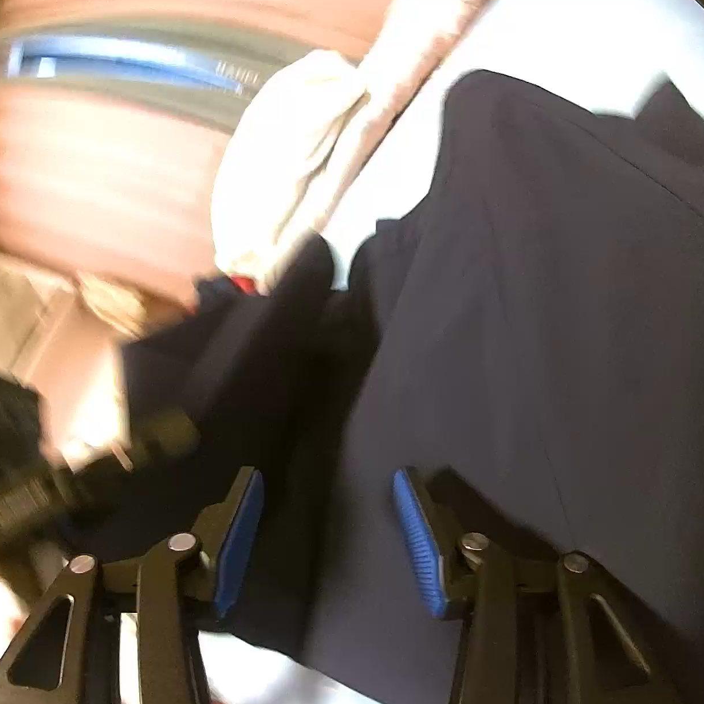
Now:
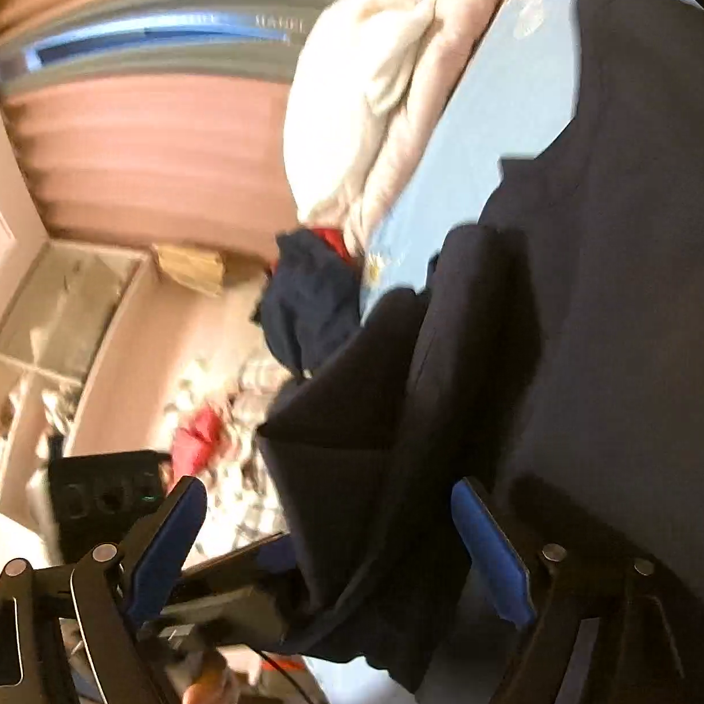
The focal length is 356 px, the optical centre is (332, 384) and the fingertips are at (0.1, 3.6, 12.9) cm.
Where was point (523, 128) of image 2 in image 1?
[401, 194]
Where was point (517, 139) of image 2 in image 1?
[394, 205]
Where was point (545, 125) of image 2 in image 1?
[414, 191]
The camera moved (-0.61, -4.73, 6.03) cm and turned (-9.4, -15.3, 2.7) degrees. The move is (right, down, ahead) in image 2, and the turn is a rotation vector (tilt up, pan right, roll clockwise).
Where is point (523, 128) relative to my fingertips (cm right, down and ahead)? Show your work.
In image 1: (401, 194)
Lens distortion: too large to triangulate
Estimated depth ≈ 18.1 cm
Right of the camera ≈ 14.0 cm
Down from the camera ≈ -18.7 cm
Offset = (right, down, depth) - fingertips = (14.0, -18.7, 18.1) - (0.1, 3.6, 12.9) = (13.9, -22.3, 5.2) cm
Between the fingers? no
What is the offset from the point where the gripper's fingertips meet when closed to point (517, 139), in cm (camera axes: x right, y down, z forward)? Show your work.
In image 1: (394, 205)
Lens distortion: too large to triangulate
Estimated depth ≈ 19.1 cm
Right of the camera ≈ 13.8 cm
Down from the camera ≈ -18.3 cm
Offset = (right, down, depth) - fingertips = (13.8, -18.3, 19.1) - (0.1, 3.6, 12.9) = (13.7, -21.9, 6.2) cm
Between the fingers? no
